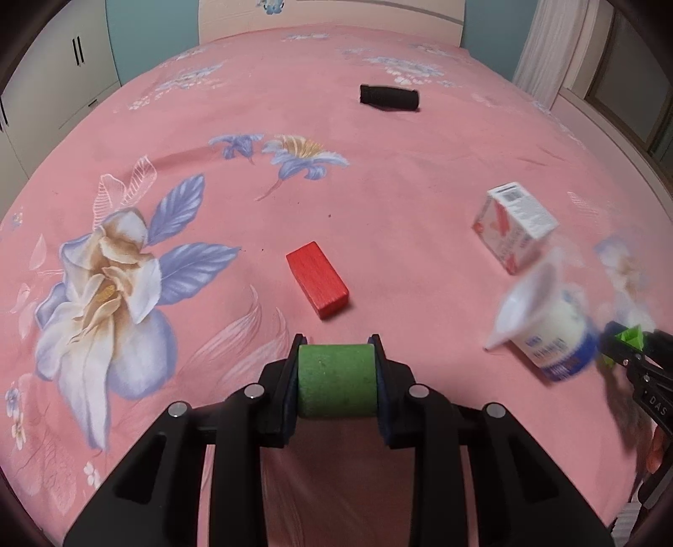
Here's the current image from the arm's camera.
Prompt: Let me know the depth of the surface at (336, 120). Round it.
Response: 10 in

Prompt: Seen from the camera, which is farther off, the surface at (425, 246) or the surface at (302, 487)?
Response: The surface at (425, 246)

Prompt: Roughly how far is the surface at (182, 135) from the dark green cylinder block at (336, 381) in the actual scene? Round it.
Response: 13 in

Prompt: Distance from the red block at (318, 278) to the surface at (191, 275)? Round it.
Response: 3 in

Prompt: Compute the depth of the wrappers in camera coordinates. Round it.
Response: The camera can't see the wrappers from here.

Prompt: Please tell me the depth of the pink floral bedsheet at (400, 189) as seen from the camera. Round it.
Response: 8 in

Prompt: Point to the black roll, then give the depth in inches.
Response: (388, 98), 11 in

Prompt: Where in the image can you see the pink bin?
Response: I can't answer that: there isn't a pink bin in the photo.

